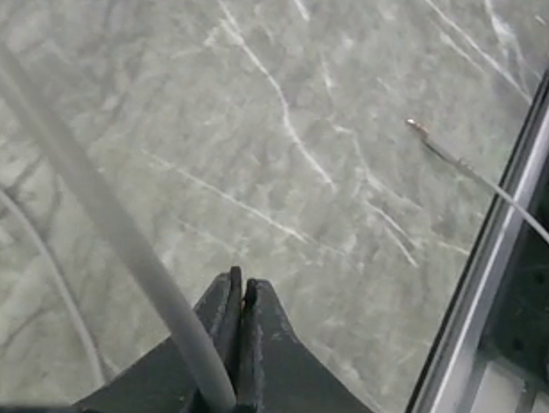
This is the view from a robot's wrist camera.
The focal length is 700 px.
distance from camera to point (x=508, y=238): 37.2 centimetres.
point (x=76, y=353) depth from viewpoint: 28.9 centimetres.
point-to-point distance point (x=254, y=369)–point (x=458, y=124): 32.9 centimetres.
point (x=204, y=25) observed depth: 37.1 centimetres.
